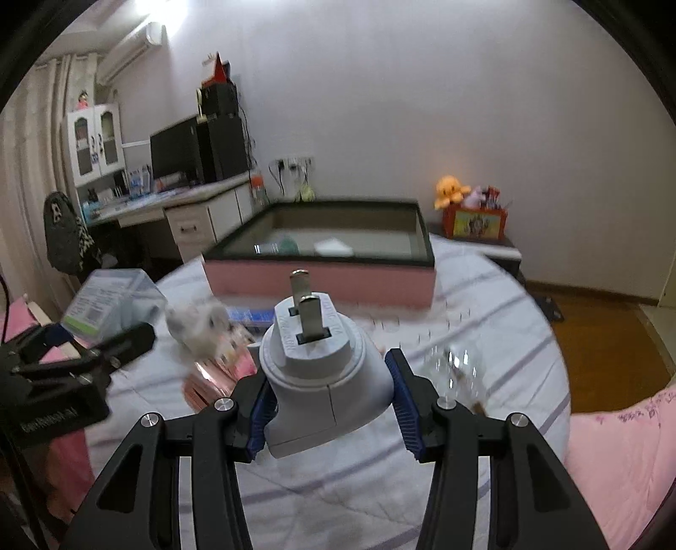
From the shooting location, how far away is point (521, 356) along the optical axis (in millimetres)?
186

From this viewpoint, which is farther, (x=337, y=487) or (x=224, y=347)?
(x=224, y=347)

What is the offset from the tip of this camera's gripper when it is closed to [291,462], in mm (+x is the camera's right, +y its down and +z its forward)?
(-27, 72, 8)

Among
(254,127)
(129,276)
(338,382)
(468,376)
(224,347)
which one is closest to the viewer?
(338,382)

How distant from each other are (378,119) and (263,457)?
140.6 centimetres

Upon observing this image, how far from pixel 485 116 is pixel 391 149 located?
1.846 ft

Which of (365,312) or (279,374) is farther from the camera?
(365,312)

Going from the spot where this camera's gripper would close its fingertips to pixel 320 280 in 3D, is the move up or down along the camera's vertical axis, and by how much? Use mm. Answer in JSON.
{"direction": "up", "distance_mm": 47}

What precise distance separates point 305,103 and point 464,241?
3.575ft

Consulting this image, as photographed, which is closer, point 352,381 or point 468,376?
point 352,381

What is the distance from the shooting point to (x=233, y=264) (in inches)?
11.29

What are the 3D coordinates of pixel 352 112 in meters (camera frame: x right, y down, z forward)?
(0.104, -0.916, 1.118)

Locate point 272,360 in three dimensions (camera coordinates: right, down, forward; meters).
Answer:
(-0.022, 0.026, 0.093)

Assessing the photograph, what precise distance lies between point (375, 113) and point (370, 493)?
1425mm

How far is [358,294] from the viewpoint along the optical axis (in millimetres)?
272

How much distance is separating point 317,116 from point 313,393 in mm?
1449

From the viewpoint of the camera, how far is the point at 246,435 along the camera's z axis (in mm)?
65

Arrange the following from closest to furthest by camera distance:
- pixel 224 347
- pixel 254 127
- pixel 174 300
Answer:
1. pixel 224 347
2. pixel 174 300
3. pixel 254 127

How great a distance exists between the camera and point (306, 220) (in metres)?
0.468

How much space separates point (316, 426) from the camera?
8.9 cm

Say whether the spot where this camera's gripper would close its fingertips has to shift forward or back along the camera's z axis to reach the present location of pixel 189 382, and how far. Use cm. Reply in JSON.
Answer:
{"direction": "forward", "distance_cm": 2.3}

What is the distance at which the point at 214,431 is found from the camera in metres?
0.061

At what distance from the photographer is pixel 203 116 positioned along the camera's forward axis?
99.2cm

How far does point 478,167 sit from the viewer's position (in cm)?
111.0

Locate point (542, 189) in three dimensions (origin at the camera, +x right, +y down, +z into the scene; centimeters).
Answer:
(119.1, -57.2, 104.0)

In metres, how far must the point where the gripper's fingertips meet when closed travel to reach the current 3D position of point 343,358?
0.045

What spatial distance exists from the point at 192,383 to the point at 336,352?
0.410 feet
